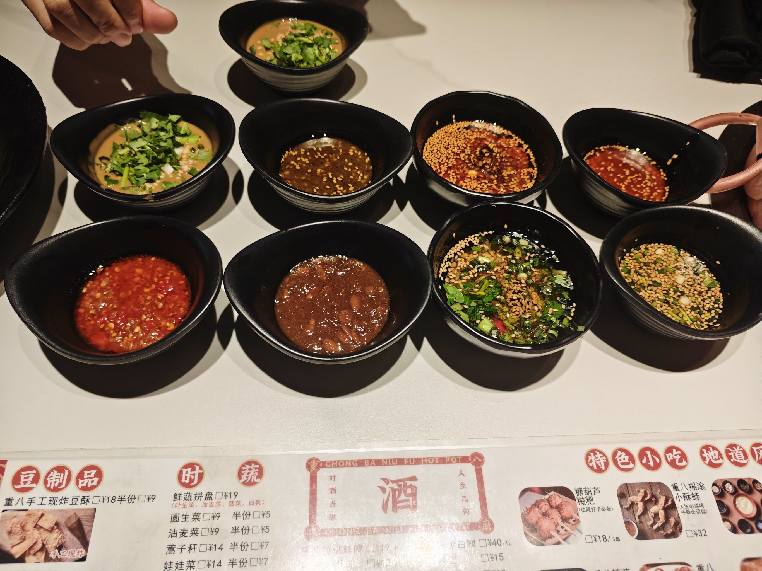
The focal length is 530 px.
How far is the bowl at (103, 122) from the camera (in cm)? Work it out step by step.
Opposite edges: (54, 156), (234, 123)
True size ~ 13.8 cm
Size in pixels = sqrt((234 - 54)**2 + (156 - 123)**2) = 183 px
Distance from the camera = focal length * true size / size in pixels = 530 * 13.8 / 183 = 40.0 cm
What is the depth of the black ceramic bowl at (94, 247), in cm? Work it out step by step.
Opposite edges: (17, 315), (220, 257)
True size ~ 13.5 cm
Size in pixels = sqrt((220 - 17)**2 + (315 - 257)**2) = 211 px
Distance from the camera = focal length * true size / size in pixels = 530 * 13.5 / 211 = 33.9 cm
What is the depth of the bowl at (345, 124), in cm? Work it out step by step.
Opposite edges: (238, 128), (411, 157)
True size ~ 13.6 cm
Size in pixels = sqrt((411 - 238)**2 + (157 - 128)**2) = 175 px
Distance from the camera = focal length * true size / size in pixels = 530 * 13.6 / 175 = 41.2 cm
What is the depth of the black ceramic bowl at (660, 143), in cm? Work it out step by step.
Opposite edges: (570, 162), (726, 162)
True size ~ 12.7 cm
Size in pixels = 726 - 570 = 156 px
Distance from the camera = focal length * true size / size in pixels = 530 * 12.7 / 156 = 43.1 cm
